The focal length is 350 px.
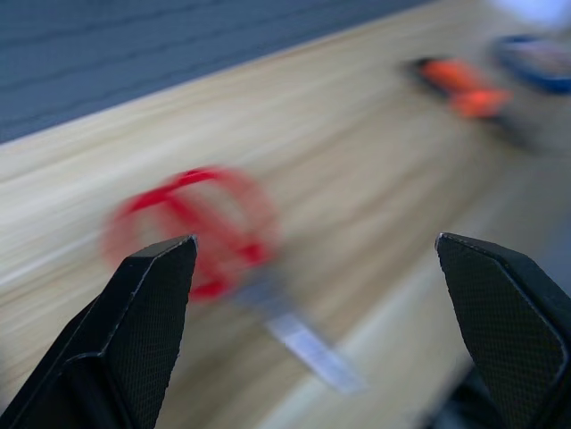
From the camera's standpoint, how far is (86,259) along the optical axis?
0.201m

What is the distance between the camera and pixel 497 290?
0.074 metres

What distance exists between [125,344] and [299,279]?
0.165m

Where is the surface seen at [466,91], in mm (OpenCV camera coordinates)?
(198, -134, 377)

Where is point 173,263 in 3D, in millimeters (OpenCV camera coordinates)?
(-27, 12, 86)

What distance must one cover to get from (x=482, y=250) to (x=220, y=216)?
179 mm

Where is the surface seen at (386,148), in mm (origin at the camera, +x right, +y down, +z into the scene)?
(93, -60, 316)

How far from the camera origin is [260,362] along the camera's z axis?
0.188 metres

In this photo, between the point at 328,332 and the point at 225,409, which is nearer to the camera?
the point at 225,409

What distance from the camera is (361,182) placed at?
0.285 meters

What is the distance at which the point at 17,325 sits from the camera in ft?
0.574

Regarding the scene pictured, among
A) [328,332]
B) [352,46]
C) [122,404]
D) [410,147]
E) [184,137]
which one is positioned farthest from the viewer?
[352,46]

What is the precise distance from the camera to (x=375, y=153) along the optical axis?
310 mm

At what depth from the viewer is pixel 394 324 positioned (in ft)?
0.714

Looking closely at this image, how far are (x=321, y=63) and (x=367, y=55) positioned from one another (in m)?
0.067

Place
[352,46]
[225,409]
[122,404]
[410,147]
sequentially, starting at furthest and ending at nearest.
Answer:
1. [352,46]
2. [410,147]
3. [225,409]
4. [122,404]

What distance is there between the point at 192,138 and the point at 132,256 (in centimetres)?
21.3

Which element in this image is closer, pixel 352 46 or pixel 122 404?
pixel 122 404

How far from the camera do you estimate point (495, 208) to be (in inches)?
11.76

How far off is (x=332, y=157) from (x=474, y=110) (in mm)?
192

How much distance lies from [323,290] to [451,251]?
13.2 centimetres

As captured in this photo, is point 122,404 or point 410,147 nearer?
point 122,404

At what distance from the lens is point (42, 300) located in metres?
0.184
